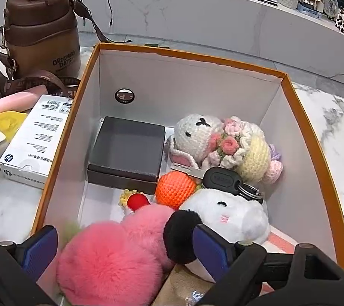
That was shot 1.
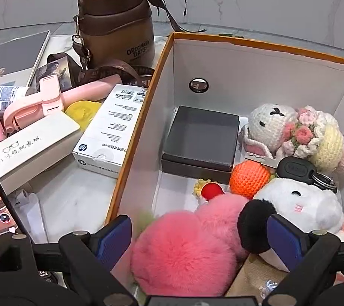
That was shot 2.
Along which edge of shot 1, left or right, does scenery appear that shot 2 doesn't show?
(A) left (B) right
B
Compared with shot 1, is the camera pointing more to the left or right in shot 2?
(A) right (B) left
B
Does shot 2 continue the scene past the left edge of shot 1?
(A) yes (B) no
A
